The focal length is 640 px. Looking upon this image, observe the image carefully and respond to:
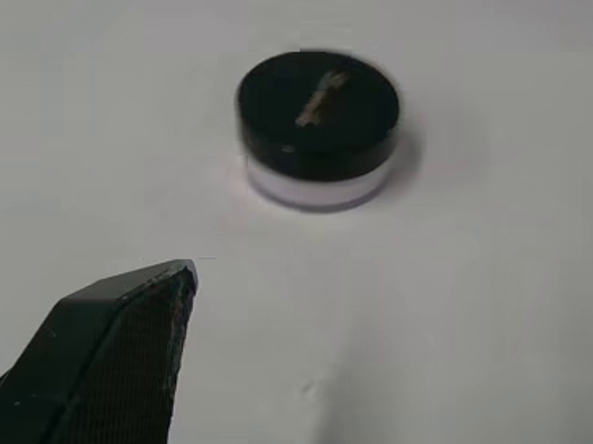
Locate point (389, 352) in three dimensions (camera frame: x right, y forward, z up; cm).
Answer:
(2.5, 17.3, -3.6)

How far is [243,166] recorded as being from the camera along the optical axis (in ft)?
0.740

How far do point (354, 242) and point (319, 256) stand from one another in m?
0.012

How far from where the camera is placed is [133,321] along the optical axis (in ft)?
0.253

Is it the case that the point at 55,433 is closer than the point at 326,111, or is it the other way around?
the point at 55,433

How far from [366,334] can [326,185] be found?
0.050 m

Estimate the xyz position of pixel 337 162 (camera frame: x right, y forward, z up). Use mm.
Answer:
(12, 196, 18)

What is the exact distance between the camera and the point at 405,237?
0.203 metres

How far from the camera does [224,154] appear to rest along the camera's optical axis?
0.229 m

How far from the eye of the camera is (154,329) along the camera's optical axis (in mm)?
85

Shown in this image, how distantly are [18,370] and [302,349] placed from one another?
0.372ft

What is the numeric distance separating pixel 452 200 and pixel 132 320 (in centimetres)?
15.5

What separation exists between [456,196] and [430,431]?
85 mm

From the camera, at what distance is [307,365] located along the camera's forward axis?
17.1cm

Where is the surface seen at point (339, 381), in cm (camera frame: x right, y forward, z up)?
(1.1, 16.8, -4.2)

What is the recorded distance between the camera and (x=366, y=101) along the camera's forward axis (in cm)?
20.9

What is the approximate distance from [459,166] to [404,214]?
0.032 meters

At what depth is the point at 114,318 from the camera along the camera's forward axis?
7.3 cm

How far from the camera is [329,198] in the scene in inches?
8.03

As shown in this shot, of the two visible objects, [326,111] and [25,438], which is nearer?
[25,438]
